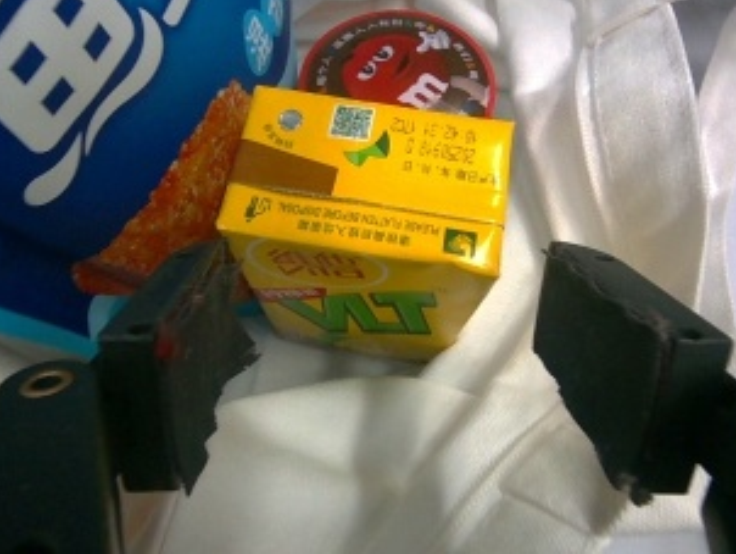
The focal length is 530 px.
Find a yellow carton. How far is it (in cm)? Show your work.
Pixel: (361, 218)
Opposite edges: (222, 206), (500, 246)
Span in pixels = sqrt((500 - 222)^2 + (246 - 206)^2) = 281 px
Real span: about 6.1 cm
Depth = focal length * real span / span in pixels = 530 * 6.1 / 281 = 11.5 cm
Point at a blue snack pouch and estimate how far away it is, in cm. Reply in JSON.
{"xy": [25, 81], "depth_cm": 8.5}
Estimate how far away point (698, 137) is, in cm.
13.9
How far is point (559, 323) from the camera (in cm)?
9.4
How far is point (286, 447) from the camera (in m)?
0.14
